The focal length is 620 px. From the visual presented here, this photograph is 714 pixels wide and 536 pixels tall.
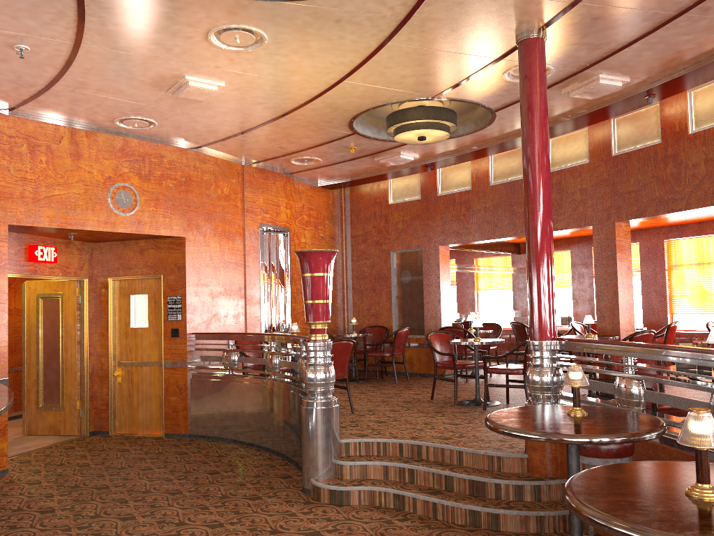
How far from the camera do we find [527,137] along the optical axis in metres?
4.70

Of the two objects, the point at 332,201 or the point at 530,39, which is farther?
the point at 332,201

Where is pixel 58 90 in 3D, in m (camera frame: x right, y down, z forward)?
(-2.76, -1.72, 5.71)

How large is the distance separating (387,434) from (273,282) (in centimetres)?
429

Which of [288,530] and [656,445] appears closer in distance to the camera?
[656,445]

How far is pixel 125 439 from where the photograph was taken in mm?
7539

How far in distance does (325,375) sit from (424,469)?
1.09 metres

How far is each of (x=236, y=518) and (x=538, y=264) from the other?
9.62ft

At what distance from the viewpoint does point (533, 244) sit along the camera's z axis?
466cm

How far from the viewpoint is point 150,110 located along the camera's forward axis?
6.35 metres

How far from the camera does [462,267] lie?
1035cm

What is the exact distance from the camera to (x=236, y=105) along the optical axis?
6.25 m

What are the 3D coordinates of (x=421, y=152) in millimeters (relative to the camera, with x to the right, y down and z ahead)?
(877, -1685, 8405)

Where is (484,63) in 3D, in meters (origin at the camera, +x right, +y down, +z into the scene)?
(1.11, -1.84, 5.35)

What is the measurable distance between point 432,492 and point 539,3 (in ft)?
11.8

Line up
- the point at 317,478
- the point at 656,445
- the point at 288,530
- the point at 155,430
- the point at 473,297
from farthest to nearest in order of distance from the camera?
the point at 473,297
the point at 155,430
the point at 317,478
the point at 288,530
the point at 656,445

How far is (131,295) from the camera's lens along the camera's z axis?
791 cm

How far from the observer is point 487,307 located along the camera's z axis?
35.6 feet

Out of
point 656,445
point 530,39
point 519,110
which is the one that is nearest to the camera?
point 656,445

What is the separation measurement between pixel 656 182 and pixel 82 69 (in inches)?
232

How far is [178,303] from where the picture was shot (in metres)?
7.60

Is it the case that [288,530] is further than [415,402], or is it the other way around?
[415,402]

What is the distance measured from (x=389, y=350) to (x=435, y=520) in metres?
5.13
